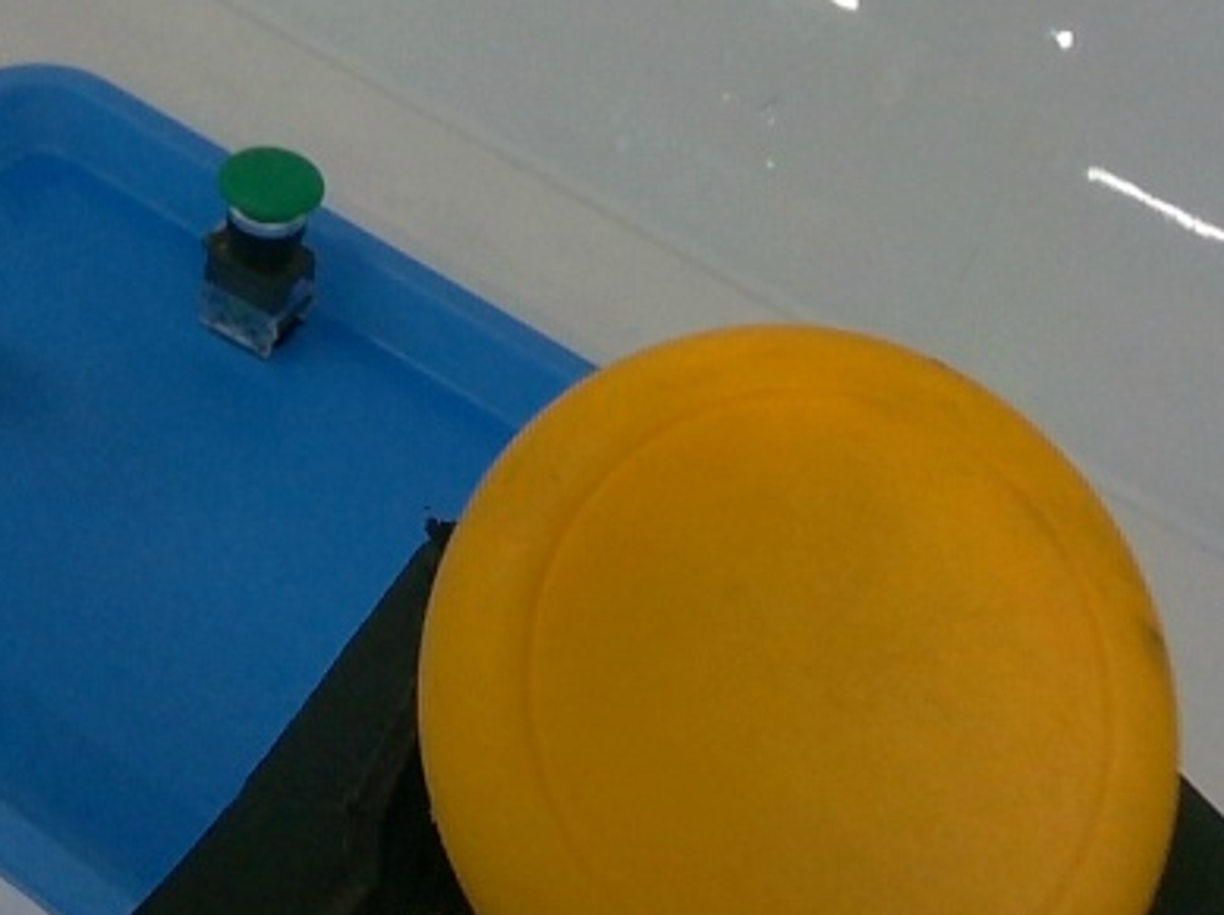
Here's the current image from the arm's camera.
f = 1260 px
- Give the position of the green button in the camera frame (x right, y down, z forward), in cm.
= (-10.0, -4.3, 44.4)
